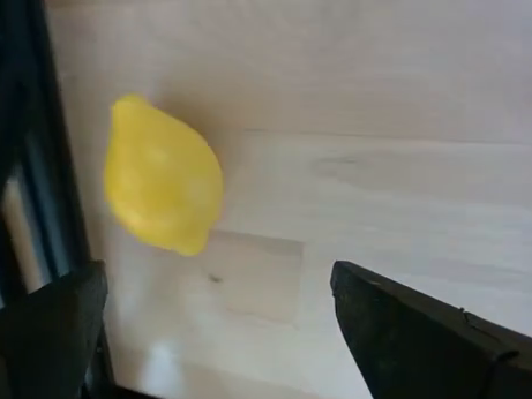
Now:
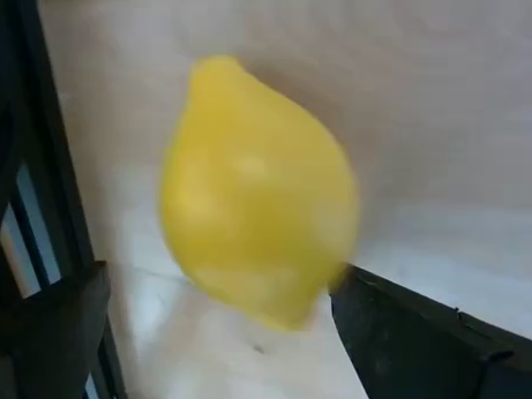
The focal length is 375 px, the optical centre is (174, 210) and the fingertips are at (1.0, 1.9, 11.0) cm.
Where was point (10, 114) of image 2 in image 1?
[25, 84]
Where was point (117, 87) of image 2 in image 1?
[103, 67]
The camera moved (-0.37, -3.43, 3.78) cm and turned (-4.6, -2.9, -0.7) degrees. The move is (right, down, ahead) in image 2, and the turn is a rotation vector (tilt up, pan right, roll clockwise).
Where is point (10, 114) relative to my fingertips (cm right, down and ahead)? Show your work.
Match in image 1: (25, 84)
Lens distortion: small
Without the rotation = (25, 84) rotated by (4.6, 2.9, 0.7) degrees = (44, 50)
Shift in y = 50 - 114 = -64 px
Pixels from centre = 50 - 210 = -160 px
Depth = (focal length * move down - pixels from centre * move ahead) / shift = (375 * (-3.43) - (-160) * 3.78) / (-64) = (-1286.25 - (-604.8)) / (-64) = -681.45 / (-64) = 10.6 cm
Right of the camera = (x - centre x) * depth / focal length = (10 - 174) * 10.6 / 375 = -4.6 cm
Down from the camera = (y - centre y) * depth / focal length = (114 - 210) * 10.6 / 375 = -2.7 cm
Offset = (right, down, depth) - fingertips = (-4.6, -2.7, 10.6) - (1.0, 1.9, 11.0) = (-5.6, -4.6, -0.4) cm
Between the fingers? no
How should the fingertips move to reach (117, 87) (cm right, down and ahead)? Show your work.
Match in image 1: (103, 67)
Lens distortion: small
Without the rotation = (103, 67) rotated by (4.6, 2.9, 0.7) degrees = (122, 32)
Shift in y = 32 - 87 = -55 px
Pixels from centre = 32 - 210 = -178 px
Depth = (focal length * move down - pixels from centre * move ahead) / shift = (375 * (-3.43) - (-178) * 3.78) / (-55) = (-1286.25 - (-672.84)) / (-55) = -613.41 / (-55) = 11.2 cm
Right of the camera = (x - centre x) * depth / focal length = (117 - 174) * 11.2 / 375 = -1.7 cm
Down from the camera = (y - centre y) * depth / focal length = (87 - 210) * 11.2 / 375 = -3.7 cm
Offset = (right, down, depth) - fingertips = (-1.7, -3.7, 11.2) - (1.0, 1.9, 11.0) = (-2.7, -5.6, 0.2) cm
Between the fingers? no
